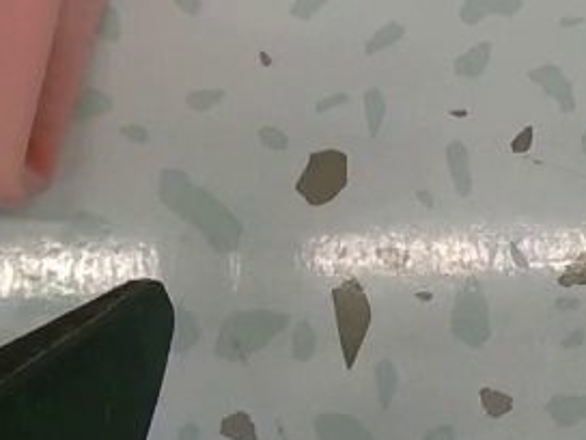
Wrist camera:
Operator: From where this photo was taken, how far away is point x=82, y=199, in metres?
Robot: Point x=82, y=199 sits about 0.265m away.
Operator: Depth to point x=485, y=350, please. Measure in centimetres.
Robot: Approximately 26.3cm.
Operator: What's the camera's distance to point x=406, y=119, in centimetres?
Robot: Around 27.0cm.
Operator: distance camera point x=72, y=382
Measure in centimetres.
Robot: About 11.9cm from the camera.
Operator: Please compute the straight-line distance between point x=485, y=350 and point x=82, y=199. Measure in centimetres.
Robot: It's about 13.1cm.
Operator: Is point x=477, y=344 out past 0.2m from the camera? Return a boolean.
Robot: true
